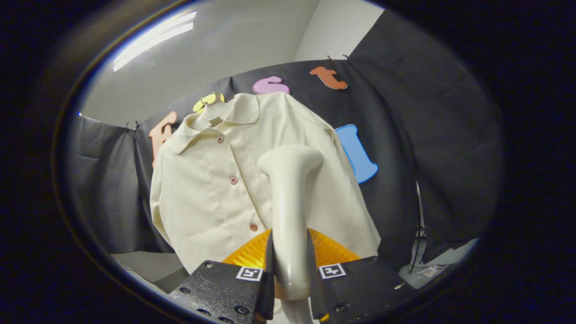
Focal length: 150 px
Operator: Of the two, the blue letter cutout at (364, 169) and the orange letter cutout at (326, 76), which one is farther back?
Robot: orange letter cutout
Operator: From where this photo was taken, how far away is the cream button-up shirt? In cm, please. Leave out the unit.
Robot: 24.1
